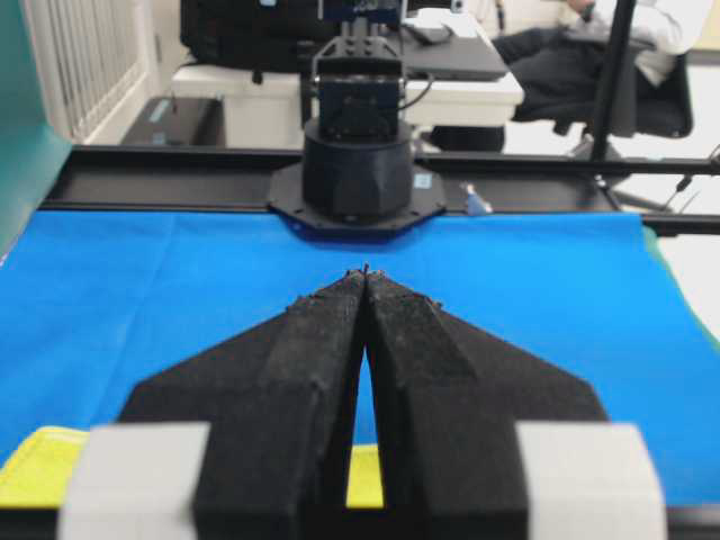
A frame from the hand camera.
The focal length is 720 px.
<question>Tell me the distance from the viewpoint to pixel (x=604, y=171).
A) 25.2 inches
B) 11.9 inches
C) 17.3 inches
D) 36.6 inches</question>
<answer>D)</answer>
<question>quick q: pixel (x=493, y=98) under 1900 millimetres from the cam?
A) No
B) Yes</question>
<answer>B)</answer>
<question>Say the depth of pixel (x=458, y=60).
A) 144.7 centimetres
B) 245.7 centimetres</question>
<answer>A)</answer>
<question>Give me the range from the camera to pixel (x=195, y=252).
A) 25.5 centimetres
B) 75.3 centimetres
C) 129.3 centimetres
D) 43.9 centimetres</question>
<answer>B)</answer>
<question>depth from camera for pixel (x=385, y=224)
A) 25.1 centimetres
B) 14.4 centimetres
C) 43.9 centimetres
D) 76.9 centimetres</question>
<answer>D)</answer>
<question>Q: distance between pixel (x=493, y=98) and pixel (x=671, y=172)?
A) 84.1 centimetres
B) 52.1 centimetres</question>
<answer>B)</answer>
